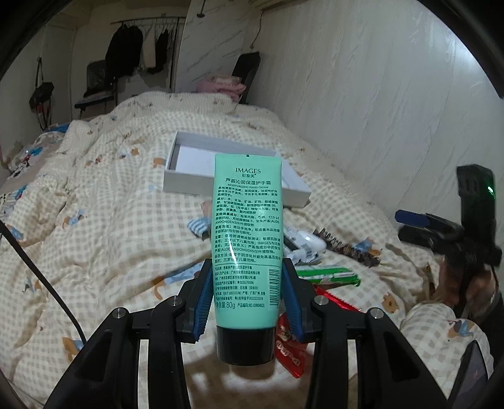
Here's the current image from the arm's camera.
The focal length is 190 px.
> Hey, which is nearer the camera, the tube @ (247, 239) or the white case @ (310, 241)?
the tube
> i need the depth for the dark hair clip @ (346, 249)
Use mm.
274mm
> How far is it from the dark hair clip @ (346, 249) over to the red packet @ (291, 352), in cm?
20.9cm
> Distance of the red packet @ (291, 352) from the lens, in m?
0.113m
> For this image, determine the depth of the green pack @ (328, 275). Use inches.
6.7in
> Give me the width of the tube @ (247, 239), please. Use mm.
39mm
